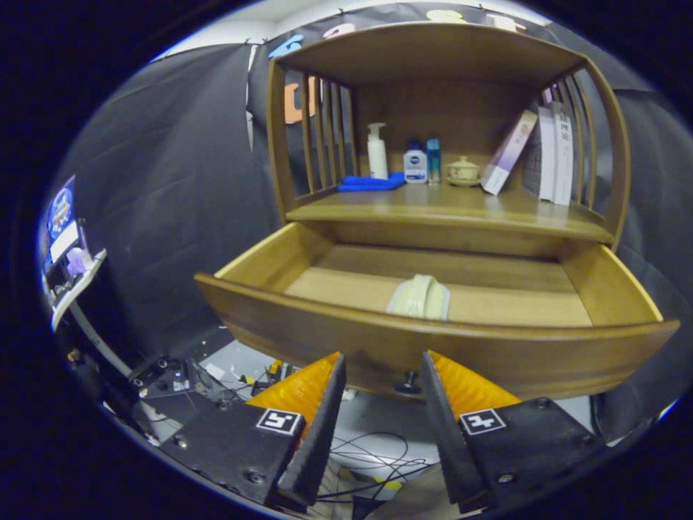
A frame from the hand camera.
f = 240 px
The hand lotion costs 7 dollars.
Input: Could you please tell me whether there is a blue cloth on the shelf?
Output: Yes, there is a blue cloth on the left side of the shelf.
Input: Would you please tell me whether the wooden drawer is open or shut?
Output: The wooden drawer is open.
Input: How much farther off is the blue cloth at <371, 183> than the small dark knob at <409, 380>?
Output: 0.348m
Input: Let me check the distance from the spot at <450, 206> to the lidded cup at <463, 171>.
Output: 0.213m
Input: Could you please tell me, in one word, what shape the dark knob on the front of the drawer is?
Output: Round
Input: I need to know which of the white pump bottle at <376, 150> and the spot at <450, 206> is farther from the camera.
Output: The white pump bottle
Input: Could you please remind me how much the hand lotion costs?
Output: The hand lotion costs 7 dollars.
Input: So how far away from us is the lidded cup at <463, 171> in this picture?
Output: 0.457m
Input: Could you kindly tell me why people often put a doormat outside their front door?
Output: People put out a doormat so that shoes can be wiped clean before coming inside.
